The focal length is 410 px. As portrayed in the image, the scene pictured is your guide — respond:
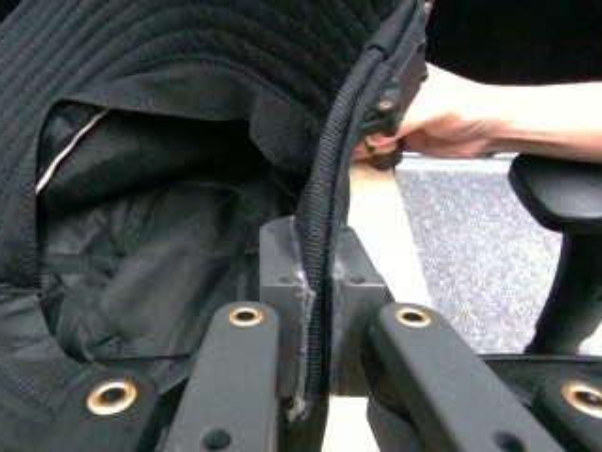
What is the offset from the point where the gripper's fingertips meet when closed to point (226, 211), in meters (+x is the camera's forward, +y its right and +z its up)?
(0.167, -0.052, 0.017)

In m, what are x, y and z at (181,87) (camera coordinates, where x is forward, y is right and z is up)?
(0.205, -0.062, 0.071)

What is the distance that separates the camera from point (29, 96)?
0.709 ft

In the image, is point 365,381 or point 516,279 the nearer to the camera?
point 365,381

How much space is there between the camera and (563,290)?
1.404 feet

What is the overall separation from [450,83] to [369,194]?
0.318ft

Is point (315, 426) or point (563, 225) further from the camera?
point (563, 225)

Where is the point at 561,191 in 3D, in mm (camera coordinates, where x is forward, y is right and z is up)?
(332, 200, 27)

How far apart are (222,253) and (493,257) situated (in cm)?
106.1

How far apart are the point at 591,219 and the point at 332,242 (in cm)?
30.6

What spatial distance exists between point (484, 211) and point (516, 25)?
0.52m

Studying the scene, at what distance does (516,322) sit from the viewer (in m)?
1.04

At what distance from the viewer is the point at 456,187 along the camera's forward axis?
4.403ft

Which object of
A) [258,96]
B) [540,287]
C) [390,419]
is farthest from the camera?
[540,287]

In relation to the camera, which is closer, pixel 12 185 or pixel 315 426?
pixel 315 426

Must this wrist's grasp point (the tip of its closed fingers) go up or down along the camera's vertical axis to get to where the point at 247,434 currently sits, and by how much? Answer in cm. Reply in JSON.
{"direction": "down", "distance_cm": 1.7}

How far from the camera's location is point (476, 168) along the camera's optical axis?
1.41m

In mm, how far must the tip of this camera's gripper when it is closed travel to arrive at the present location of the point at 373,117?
148

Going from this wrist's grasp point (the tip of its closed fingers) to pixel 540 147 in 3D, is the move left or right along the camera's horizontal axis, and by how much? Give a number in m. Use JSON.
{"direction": "right", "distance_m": 0.186}

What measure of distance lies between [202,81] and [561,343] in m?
0.47

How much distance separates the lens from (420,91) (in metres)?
0.29

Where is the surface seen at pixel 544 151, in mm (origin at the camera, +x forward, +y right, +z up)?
(339, 192, 59)

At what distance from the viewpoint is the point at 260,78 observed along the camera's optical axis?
197mm

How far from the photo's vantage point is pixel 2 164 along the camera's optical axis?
0.22 metres

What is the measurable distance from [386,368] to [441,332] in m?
0.01

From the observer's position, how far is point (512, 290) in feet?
3.59

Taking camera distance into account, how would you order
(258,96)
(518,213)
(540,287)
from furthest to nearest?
(518,213)
(540,287)
(258,96)
